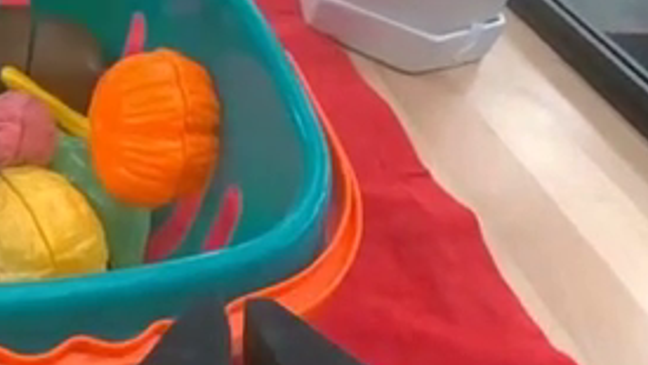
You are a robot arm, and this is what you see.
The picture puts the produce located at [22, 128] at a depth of 248 mm.
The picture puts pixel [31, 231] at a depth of 224 mm.
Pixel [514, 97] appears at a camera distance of 483 mm.
